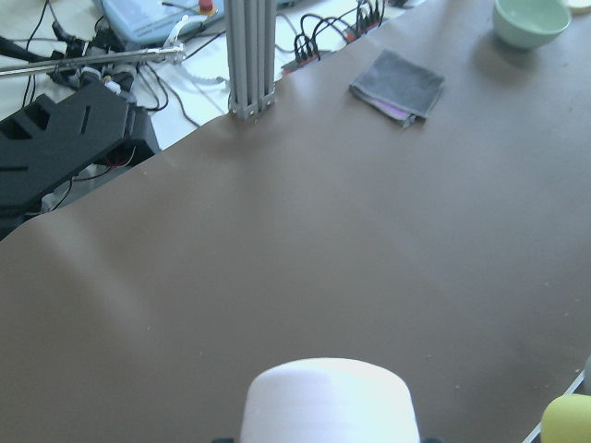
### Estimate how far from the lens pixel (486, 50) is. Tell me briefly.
Judging by eye, pixel (486, 50) is 0.787 metres from the camera.

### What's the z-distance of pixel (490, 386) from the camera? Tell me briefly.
The camera is separated from pixel (490, 386) by 0.489 metres.

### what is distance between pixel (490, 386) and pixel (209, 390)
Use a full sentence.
The vector from pixel (490, 386) to pixel (209, 390) has a length of 0.317 metres.

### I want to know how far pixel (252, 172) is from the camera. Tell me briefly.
The camera sees pixel (252, 172) at a depth of 0.619 metres.

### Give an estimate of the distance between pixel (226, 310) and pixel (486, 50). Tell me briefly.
distance from pixel (226, 310) to pixel (486, 50) is roughly 0.663 metres

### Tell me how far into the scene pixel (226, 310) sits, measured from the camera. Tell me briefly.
Pixel (226, 310) has a depth from the camera of 0.515 metres.

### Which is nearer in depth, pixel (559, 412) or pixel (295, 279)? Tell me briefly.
Depth-wise, of pixel (559, 412) and pixel (295, 279), the nearer is pixel (559, 412).

